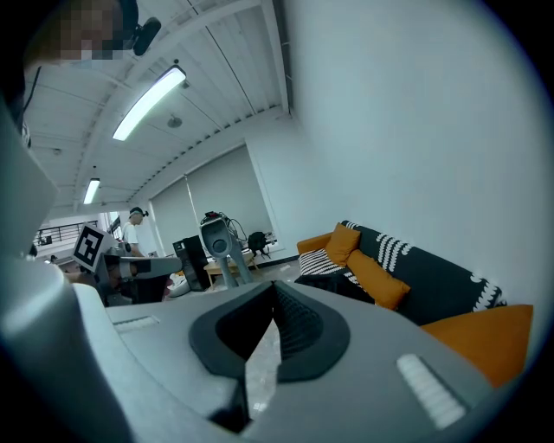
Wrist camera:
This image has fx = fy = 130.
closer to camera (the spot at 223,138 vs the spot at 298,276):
the spot at 298,276
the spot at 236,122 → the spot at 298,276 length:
2.9 m
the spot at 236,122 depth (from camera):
2.1 m
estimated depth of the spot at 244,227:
2.6 m
